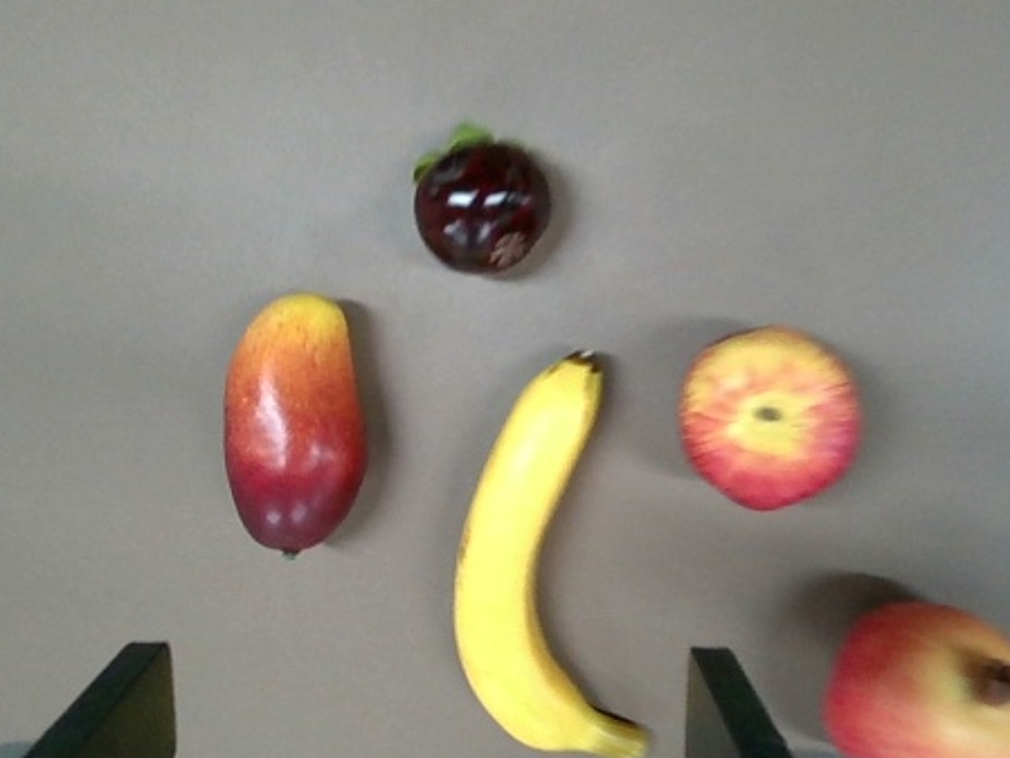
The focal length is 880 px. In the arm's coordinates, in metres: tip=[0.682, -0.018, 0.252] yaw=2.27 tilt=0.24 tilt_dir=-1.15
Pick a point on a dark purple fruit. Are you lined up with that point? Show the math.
Dark purple fruit: pixel (484, 196)
Where the gripper would land: (588, 478)
Offset right in the picture ≈ -0.034 m
Offset up in the picture ≈ 0.128 m
Picture right, in the arm's axes = (cos(yaw), sin(yaw)) = (cos(2.27), sin(2.27)) = (-0.644, 0.765)
Picture up, in the arm's axes = (-sin(yaw), cos(yaw)) = (-0.765, -0.644)
Move = offset right × picture right + offset up × picture up = -0.034 × (-0.644, 0.765) + 0.128 × (-0.765, -0.644) = (-0.076, -0.108) m
Goal = tip + move = (0.682, -0.018) + (-0.076, -0.108) = (0.606, -0.126) m
Length of the move = √((-0.076)² + (-0.108)²) = 0.132 m
Lined up (within 0.02 m)? 0.132 ≥ 0.02, so no
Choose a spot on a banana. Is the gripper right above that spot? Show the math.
Banana: pixel (518, 680)
Where the gripper would land: (588, 478)
Offset right in the picture ≈ -0.029 m
Offset up in the picture ≈ -0.088 m
Picture right, in the arm's axes = (cos(yaw), sin(yaw)) = (cos(2.27), sin(2.27)) = (-0.644, 0.765)
Picture up, in the arm's axes = (-sin(yaw), cos(yaw)) = (-0.765, -0.644)
Move = offset right × picture right + offset up × picture up = -0.029 × (-0.644, 0.765) + (-0.088) × (-0.765, -0.644) = (0.086, 0.034) m
Goal = tip + move = (0.682, -0.018) + (0.086, 0.034) = (0.768, 0.016) m
Length of the move = √(0.086² + 0.034²) = 0.092 m
Lined up (within 0.02 m)? 0.092 ≥ 0.02, so no
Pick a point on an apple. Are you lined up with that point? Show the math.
Apple: pixel (934, 700)
Where the gripper would land: (588, 478)
Offset right in the picture ≈ 0.135 m
Offset up in the picture ≈ -0.070 m
Picture right, in the arm's axes = (cos(yaw), sin(yaw)) = (cos(2.27), sin(2.27)) = (-0.644, 0.765)
Picture up, in the arm's axes = (-sin(yaw), cos(yaw)) = (-0.765, -0.644)
Move = offset right × picture right + offset up × picture up = 0.135 × (-0.644, 0.765) + (-0.070) × (-0.765, -0.644) = (-0.033, 0.148) m
Goal = tip + move = (0.682, -0.018) + (-0.033, 0.148) = (0.649, 0.130) m
Length of the move = √((-0.033)² + 0.148²) = 0.152 m
Lined up (within 0.02 m)? 0.152 ≥ 0.02, so no
